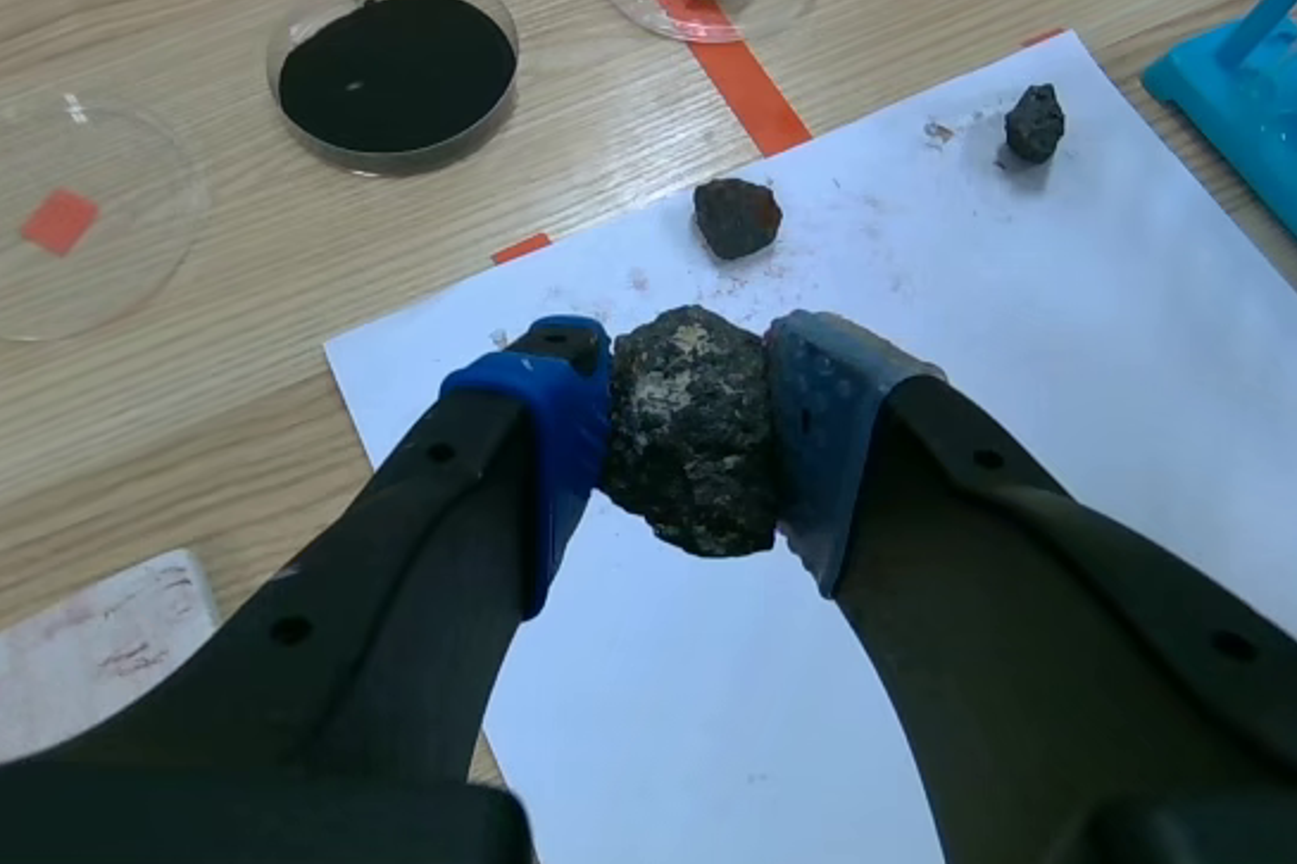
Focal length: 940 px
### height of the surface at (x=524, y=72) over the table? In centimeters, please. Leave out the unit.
0.0

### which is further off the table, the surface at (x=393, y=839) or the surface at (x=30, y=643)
surface at (x=393, y=839)

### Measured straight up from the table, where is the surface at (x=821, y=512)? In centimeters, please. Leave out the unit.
13.2

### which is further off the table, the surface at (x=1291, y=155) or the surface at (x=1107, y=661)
surface at (x=1107, y=661)

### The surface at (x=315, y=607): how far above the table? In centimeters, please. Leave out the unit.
17.6

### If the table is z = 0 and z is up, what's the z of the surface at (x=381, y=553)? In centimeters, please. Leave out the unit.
17.1

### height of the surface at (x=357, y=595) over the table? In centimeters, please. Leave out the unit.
17.5

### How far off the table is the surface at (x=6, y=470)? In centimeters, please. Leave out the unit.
0.0

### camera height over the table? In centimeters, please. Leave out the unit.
25.9

